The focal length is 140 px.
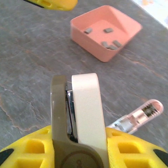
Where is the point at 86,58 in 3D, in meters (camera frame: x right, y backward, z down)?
(0.007, -0.321, -0.060)

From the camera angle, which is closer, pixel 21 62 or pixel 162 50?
pixel 21 62

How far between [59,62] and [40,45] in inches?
2.46

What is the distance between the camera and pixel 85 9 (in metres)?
0.452

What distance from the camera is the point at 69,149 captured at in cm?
6.8

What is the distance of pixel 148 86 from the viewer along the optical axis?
31.5cm

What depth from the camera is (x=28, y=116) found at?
0.215 metres

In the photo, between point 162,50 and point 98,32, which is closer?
point 98,32

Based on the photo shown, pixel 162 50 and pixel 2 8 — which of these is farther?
pixel 162 50

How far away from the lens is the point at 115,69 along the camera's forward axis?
32.3cm

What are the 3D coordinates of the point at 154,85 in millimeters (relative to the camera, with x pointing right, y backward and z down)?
(166, -323, 3)

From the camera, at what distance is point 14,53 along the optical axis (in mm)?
279

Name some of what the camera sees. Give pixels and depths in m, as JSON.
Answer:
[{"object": "salmon tray", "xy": [86, 43], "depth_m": 0.314}]

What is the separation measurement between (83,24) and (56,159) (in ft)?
1.190

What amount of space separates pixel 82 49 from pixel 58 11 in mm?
168

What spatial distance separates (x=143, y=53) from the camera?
0.387 m

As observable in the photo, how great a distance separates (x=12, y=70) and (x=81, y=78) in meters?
0.220

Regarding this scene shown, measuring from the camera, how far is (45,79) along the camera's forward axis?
26.1 cm
